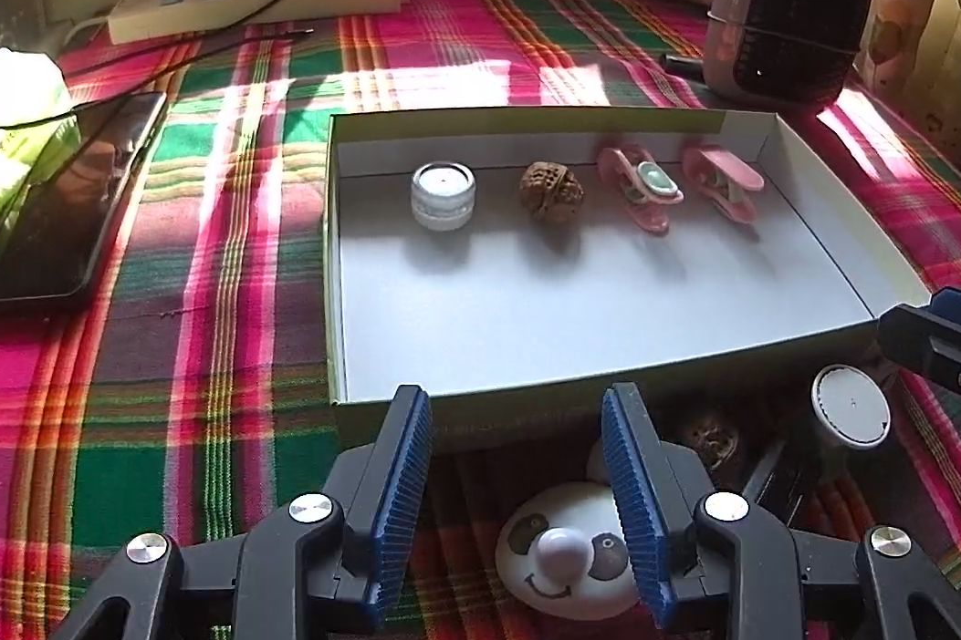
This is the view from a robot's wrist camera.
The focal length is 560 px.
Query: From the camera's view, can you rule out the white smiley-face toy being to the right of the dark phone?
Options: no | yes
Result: no
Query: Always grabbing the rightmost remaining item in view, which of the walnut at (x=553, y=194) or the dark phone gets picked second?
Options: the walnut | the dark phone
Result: the dark phone
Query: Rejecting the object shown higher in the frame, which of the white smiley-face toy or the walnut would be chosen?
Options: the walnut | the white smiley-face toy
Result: the white smiley-face toy
